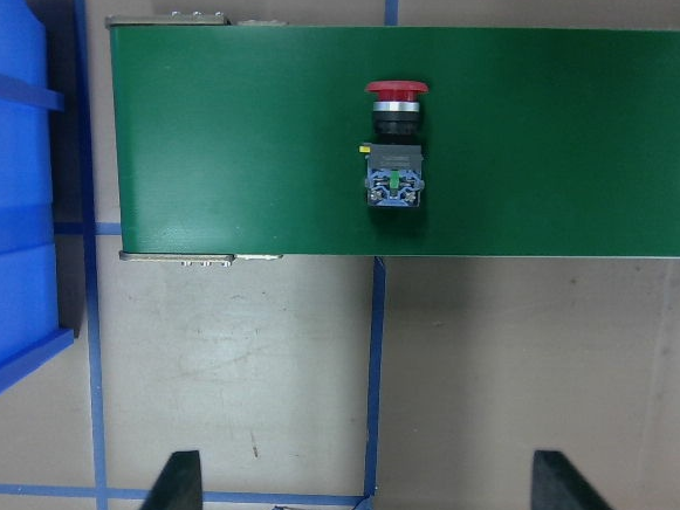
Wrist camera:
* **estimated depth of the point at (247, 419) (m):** 0.471
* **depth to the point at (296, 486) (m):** 0.480
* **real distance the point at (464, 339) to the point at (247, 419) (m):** 0.200
